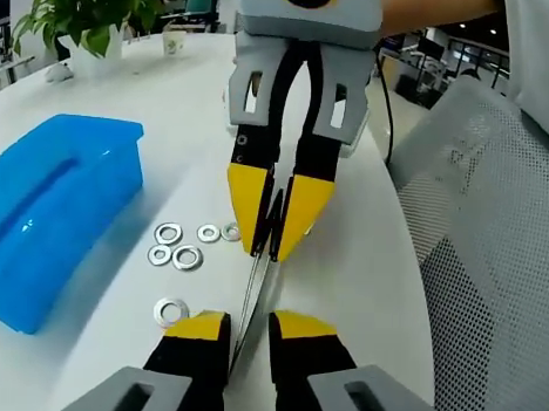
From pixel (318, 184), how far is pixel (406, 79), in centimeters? About 549.3 centimeters apart.
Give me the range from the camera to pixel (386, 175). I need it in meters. Roughly 0.268 meters.
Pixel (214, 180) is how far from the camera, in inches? Its depth is about 8.2 inches.
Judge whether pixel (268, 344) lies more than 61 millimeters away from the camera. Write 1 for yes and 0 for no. 1
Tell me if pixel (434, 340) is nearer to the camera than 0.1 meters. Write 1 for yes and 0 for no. 0
